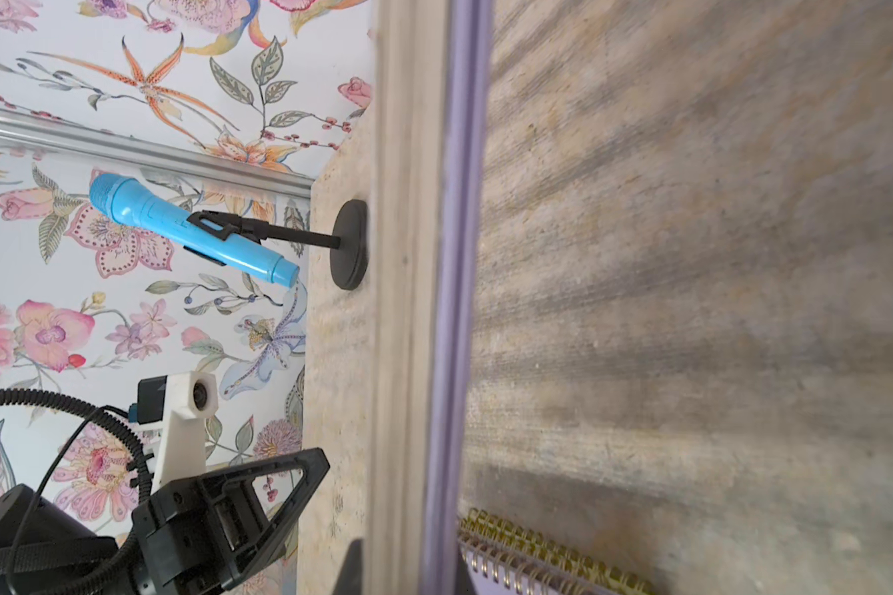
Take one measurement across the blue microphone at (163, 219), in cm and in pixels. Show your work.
True size ≈ 23.3 cm
Edges: (91, 183), (294, 285)
Apparent size = √((294 - 91)² + (285 - 183)²) = 227 px
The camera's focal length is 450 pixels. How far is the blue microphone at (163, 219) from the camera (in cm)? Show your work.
Distance from the camera = focal length · true size / apparent size = 450 · 23.3 / 227 = 46.2 cm
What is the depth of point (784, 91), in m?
0.183
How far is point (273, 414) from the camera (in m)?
0.782
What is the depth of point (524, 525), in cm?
28.9
